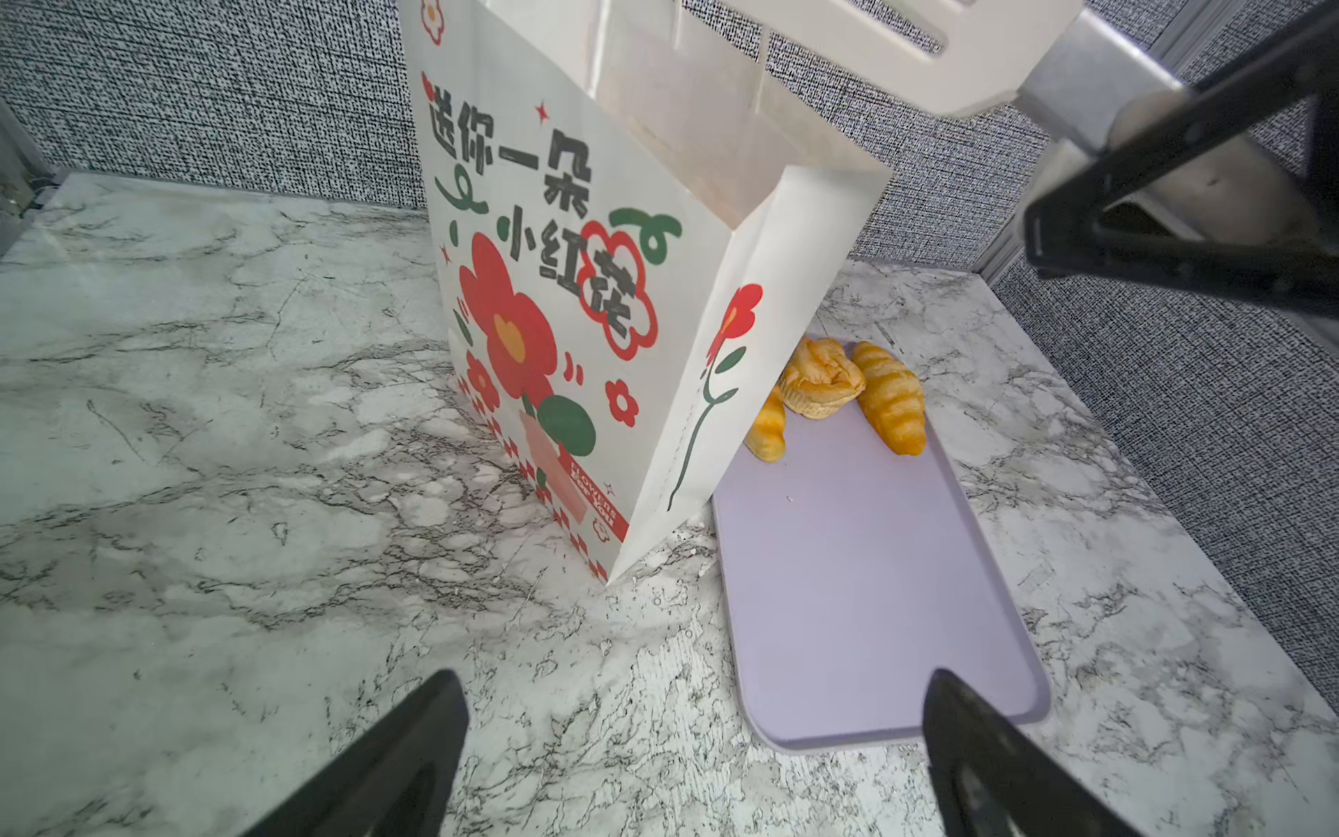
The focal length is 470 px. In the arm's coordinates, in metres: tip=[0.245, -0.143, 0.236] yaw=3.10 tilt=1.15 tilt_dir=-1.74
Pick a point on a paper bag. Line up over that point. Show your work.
Paper bag: at (648, 201)
Spot straight below the gripper: (573, 782)
Offset right in the image ≈ -0.020 m (as if seen from straight overhead; perspective puts the point's pixel right of the landing spot)
Offset up in the image ≈ 0.124 m
Image right, in the arm's axes = (cos(yaw), sin(yaw)) = (cos(3.10), sin(3.10)) = (-0.999, 0.042)
Image up, in the arm's axes = (-sin(yaw), cos(yaw)) = (-0.042, -0.999)
Move = offset right × image right + offset up × image up = -0.020 × (-0.999, 0.042) + 0.124 × (-0.042, -0.999) = (0.015, -0.125) m
New position = tip + move = (0.245, -0.143) + (0.015, -0.125) = (0.260, -0.268) m
Length of the move = √(0.015² + (-0.125)²) = 0.126 m
Lined up before moving (within 0.02 m)? 0.126 ≥ 0.02, so no
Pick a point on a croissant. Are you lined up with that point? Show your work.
Croissant: at (895, 396)
Spot straight below the gripper: (573, 782)
Offset right in the image ≈ 0.278 m
Offset up in the image ≈ 0.304 m
Image right, in the arm's axes = (cos(yaw), sin(yaw)) = (cos(3.10), sin(3.10)) = (-0.999, 0.042)
Image up, in the arm's axes = (-sin(yaw), cos(yaw)) = (-0.042, -0.999)
Move = offset right × image right + offset up × image up = 0.278 × (-0.999, 0.042) + 0.304 × (-0.042, -0.999) = (-0.290, -0.292) m
New position = tip + move = (0.245, -0.143) + (-0.290, -0.292) = (-0.045, -0.435) m
Length of the move = √((-0.290)² + (-0.292)²) = 0.412 m
Lined up (within 0.02 m)? 0.412 ≥ 0.02, so no
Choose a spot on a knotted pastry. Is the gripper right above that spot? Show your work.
Knotted pastry: at (820, 379)
Spot straight below the gripper: (573, 782)
Offset right in the image ≈ 0.190 m
Offset up in the image ≈ 0.300 m
Image right, in the arm's axes = (cos(yaw), sin(yaw)) = (cos(3.10), sin(3.10)) = (-0.999, 0.042)
Image up, in the arm's axes = (-sin(yaw), cos(yaw)) = (-0.042, -0.999)
Move = offset right × image right + offset up × image up = 0.190 × (-0.999, 0.042) + 0.300 × (-0.042, -0.999) = (-0.202, -0.292) m
New position = tip + move = (0.245, -0.143) + (-0.202, -0.292) = (0.043, -0.435) m
Length of the move = √((-0.202)² + (-0.292)²) = 0.355 m
Lined up (within 0.02 m)? 0.355 ≥ 0.02, so no
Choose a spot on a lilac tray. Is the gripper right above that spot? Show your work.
Lilac tray: at (867, 591)
Spot straight below the gripper: (573, 782)
Offset right in the image ≈ 0.222 m
Offset up in the image ≈ 0.123 m
Image right, in the arm's axes = (cos(yaw), sin(yaw)) = (cos(3.10), sin(3.10)) = (-0.999, 0.042)
Image up, in the arm's axes = (-sin(yaw), cos(yaw)) = (-0.042, -0.999)
Move = offset right × image right + offset up × image up = 0.222 × (-0.999, 0.042) + 0.123 × (-0.042, -0.999) = (-0.227, -0.114) m
New position = tip + move = (0.245, -0.143) + (-0.227, -0.114) = (0.018, -0.257) m
Length of the move = √((-0.227)² + (-0.114)²) = 0.254 m
Lined up (within 0.02 m)? 0.254 ≥ 0.02, so no
